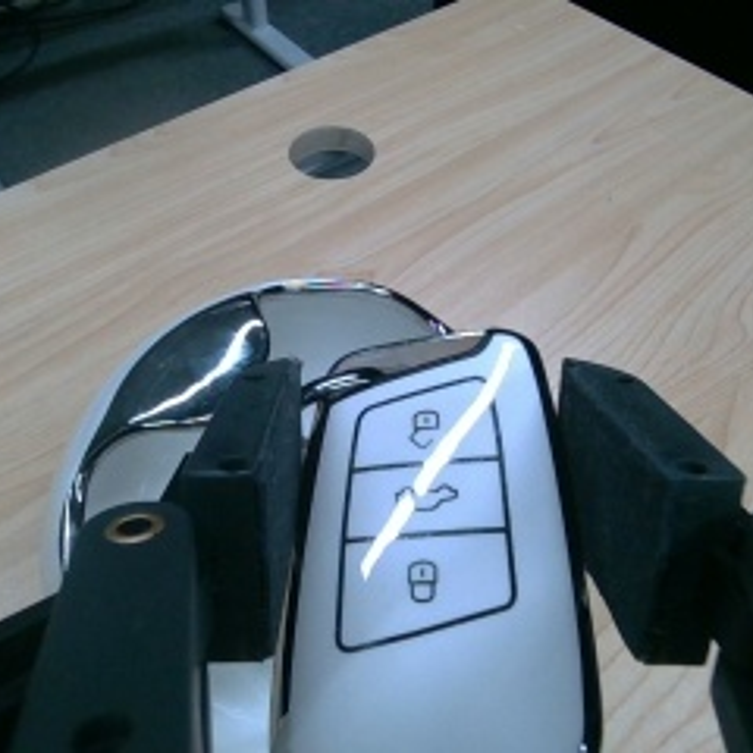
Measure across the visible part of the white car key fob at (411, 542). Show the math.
Real span ≈ 3.3 cm
Edge pixels: (305, 542), (566, 542)
Apparent span = 566 − 305 = 261 px
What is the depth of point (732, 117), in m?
0.420
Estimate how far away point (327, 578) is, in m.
0.084
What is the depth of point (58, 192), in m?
0.370
